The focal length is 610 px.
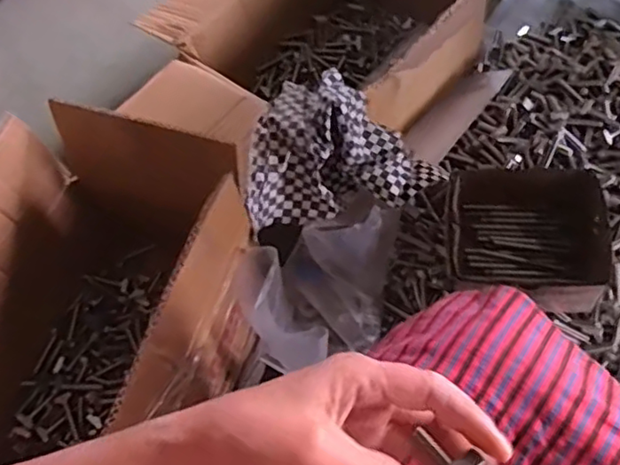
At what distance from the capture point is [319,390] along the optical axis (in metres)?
0.274

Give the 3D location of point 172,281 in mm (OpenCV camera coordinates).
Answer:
(-113, 41, 514)

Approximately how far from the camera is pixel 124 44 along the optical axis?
3.510 feet

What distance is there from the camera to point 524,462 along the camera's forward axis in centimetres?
33.8

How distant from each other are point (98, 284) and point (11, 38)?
55.5 centimetres

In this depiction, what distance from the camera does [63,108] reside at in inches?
25.25

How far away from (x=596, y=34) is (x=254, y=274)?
0.608 meters

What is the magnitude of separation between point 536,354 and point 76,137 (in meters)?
0.520

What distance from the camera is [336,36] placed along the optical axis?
3.015 ft

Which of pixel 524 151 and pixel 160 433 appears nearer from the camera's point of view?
pixel 160 433

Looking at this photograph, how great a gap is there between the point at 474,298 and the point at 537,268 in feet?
0.937

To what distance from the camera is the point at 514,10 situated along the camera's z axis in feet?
3.146

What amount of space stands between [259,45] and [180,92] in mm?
202

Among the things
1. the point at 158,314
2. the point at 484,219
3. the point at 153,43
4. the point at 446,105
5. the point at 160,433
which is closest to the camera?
the point at 160,433

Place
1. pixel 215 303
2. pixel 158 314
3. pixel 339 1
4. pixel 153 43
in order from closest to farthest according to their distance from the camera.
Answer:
pixel 158 314 < pixel 215 303 < pixel 339 1 < pixel 153 43

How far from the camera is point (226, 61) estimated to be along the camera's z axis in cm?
87.5

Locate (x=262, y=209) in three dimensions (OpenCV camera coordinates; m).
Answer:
(-0.051, -0.025, 0.675)

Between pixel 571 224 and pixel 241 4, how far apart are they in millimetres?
515

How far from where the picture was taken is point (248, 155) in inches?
26.02

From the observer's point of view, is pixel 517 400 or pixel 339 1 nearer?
pixel 517 400

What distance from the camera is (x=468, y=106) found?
800 mm

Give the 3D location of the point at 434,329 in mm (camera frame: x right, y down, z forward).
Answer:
(81, 63, 394)

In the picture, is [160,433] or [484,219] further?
[484,219]
